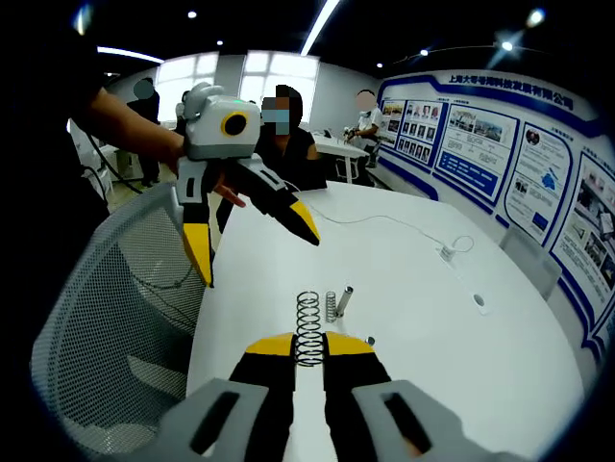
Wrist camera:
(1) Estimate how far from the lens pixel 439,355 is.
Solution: About 24.2 cm.
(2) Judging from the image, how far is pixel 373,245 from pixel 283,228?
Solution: About 22.4 cm.
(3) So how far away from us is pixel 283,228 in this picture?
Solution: About 48.4 cm.
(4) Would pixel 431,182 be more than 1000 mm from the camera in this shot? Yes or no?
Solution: Yes.
